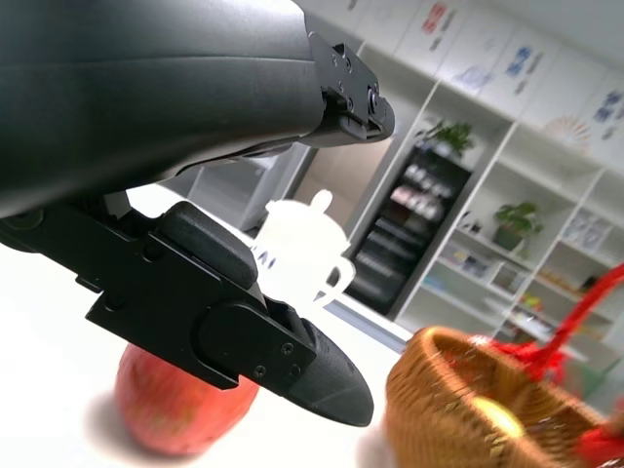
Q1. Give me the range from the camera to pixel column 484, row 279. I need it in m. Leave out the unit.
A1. 3.59

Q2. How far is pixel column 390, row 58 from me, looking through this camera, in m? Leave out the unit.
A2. 3.30

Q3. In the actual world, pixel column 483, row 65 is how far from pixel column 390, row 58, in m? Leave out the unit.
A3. 0.76

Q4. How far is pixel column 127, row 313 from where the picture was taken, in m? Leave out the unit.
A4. 0.09

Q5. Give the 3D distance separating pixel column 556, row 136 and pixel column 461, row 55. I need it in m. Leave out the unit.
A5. 1.03

